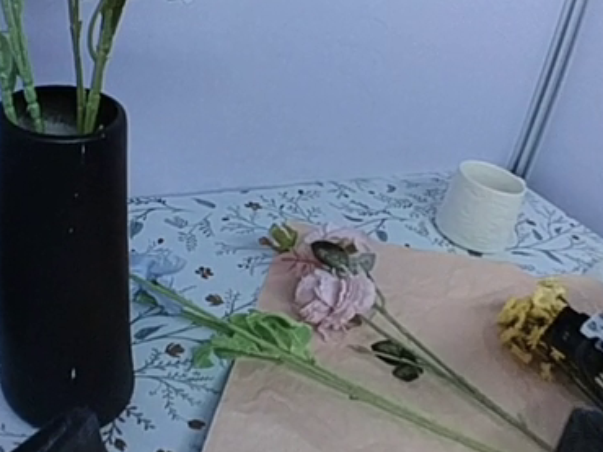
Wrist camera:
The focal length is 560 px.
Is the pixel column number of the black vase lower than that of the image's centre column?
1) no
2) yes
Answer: 2) yes
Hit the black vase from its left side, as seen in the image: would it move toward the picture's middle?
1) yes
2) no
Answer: 1) yes
